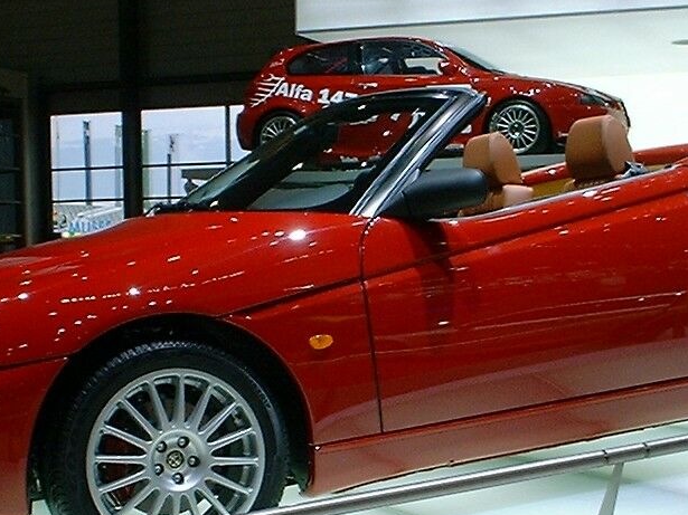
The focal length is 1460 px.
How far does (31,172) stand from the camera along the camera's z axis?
53.8 ft

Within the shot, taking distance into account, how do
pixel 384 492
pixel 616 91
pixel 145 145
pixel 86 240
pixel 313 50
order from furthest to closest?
pixel 145 145, pixel 616 91, pixel 313 50, pixel 86 240, pixel 384 492

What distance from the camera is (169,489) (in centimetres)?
320

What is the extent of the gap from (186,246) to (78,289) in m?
0.32

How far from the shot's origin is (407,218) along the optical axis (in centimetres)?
358

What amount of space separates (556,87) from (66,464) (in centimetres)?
499

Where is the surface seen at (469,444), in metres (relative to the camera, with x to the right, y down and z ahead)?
(0.30, 0.45, 3.53)

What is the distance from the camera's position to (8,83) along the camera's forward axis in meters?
16.0

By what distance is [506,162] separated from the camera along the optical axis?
4167 mm

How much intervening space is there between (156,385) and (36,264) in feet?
1.48

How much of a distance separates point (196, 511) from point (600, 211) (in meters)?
1.36

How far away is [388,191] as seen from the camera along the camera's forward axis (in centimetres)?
363

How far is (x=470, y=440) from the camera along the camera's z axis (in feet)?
11.6

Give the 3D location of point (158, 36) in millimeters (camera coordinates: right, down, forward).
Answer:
(-2002, -2388, 16048)

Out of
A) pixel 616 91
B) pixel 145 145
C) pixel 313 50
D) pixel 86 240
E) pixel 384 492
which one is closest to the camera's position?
pixel 384 492

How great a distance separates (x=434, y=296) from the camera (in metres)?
3.49

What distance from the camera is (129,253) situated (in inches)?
133

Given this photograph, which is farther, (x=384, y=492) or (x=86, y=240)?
(x=86, y=240)

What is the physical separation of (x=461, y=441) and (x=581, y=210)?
0.72m

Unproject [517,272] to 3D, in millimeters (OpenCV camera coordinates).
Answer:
(431, 36, 3621)

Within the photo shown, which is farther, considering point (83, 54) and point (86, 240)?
point (83, 54)

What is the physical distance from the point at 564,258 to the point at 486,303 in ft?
0.92

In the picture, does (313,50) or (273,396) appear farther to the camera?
(313,50)
